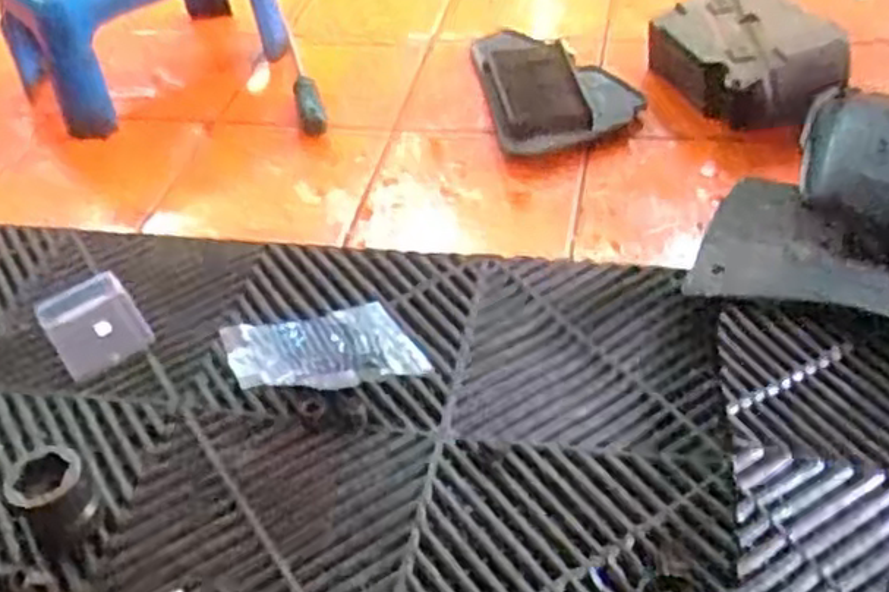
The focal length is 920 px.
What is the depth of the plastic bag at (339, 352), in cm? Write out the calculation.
Opposite edges: (228, 367), (412, 337)
Real span ~ 14.1 cm
Apparent span = sqrt((412 - 228)**2 + (367 - 337)**2) = 186 px
Depth = focal length * real span / apparent span = 920 * 14.1 / 186 = 69.7 cm
